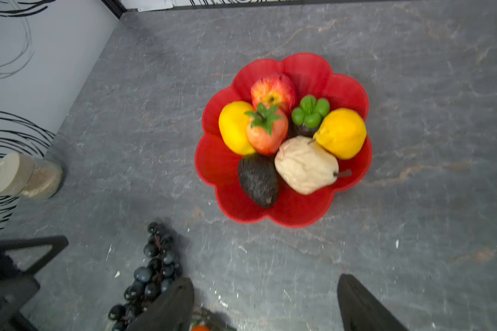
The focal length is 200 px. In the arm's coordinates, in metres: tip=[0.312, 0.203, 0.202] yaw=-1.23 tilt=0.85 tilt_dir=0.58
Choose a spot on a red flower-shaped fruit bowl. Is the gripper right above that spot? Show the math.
Red flower-shaped fruit bowl: pixel (300, 64)
Spot straight below the gripper: (299, 261)
Offset right in the image ≈ 0.025 m
Offset up in the image ≈ 0.270 m
Image right, in the arm's axes = (cos(yaw), sin(yaw)) = (cos(-1.23), sin(-1.23)) = (0.334, -0.942)
Image up, in the arm's axes = (-sin(yaw), cos(yaw)) = (0.942, 0.334)
Move = offset right × image right + offset up × image up = 0.025 × (0.334, -0.942) + 0.270 × (0.942, 0.334) = (0.263, 0.067) m
Goal = tip + move = (0.312, 0.203) + (0.263, 0.067) = (0.575, 0.270) m
Distance to move = √(0.263² + 0.067²) = 0.271 m
Lined up (within 0.02 m)? 0.271 ≥ 0.02, so no
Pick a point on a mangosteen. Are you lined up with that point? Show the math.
Mangosteen: pixel (309, 113)
Spot straight below the gripper: (299, 261)
Offset right in the image ≈ 0.030 m
Offset up in the image ≈ 0.173 m
Image right, in the arm's axes = (cos(yaw), sin(yaw)) = (cos(-1.23), sin(-1.23)) = (0.334, -0.942)
Image up, in the arm's axes = (-sin(yaw), cos(yaw)) = (0.942, 0.334)
Move = offset right × image right + offset up × image up = 0.030 × (0.334, -0.942) + 0.173 × (0.942, 0.334) = (0.173, 0.030) m
Goal = tip + move = (0.312, 0.203) + (0.173, 0.030) = (0.485, 0.233) m
Distance to move = √(0.173² + 0.030²) = 0.176 m
Lined up (within 0.02 m)? 0.176 ≥ 0.02, so no
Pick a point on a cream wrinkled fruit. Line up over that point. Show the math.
Cream wrinkled fruit: pixel (306, 164)
Spot straight below the gripper: (299, 261)
Offset right in the image ≈ 0.021 m
Offset up in the image ≈ 0.103 m
Image right, in the arm's axes = (cos(yaw), sin(yaw)) = (cos(-1.23), sin(-1.23)) = (0.334, -0.942)
Image up, in the arm's axes = (-sin(yaw), cos(yaw)) = (0.942, 0.334)
Move = offset right × image right + offset up × image up = 0.021 × (0.334, -0.942) + 0.103 × (0.942, 0.334) = (0.104, 0.015) m
Goal = tip + move = (0.312, 0.203) + (0.104, 0.015) = (0.416, 0.218) m
Distance to move = √(0.104² + 0.015²) = 0.105 m
Lined up already (within 0.02 m)? 0.105 ≥ 0.02, so no
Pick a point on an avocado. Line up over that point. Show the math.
Avocado: pixel (259, 179)
Spot straight below the gripper: (299, 261)
Offset right in the image ≈ -0.040 m
Offset up in the image ≈ 0.094 m
Image right, in the arm's axes = (cos(yaw), sin(yaw)) = (cos(-1.23), sin(-1.23)) = (0.334, -0.942)
Image up, in the arm's axes = (-sin(yaw), cos(yaw)) = (0.942, 0.334)
Move = offset right × image right + offset up × image up = -0.040 × (0.334, -0.942) + 0.094 × (0.942, 0.334) = (0.075, 0.069) m
Goal = tip + move = (0.312, 0.203) + (0.075, 0.069) = (0.387, 0.272) m
Distance to move = √(0.075² + 0.069²) = 0.102 m
Lined up already (within 0.02 m)? 0.102 ≥ 0.02, so no
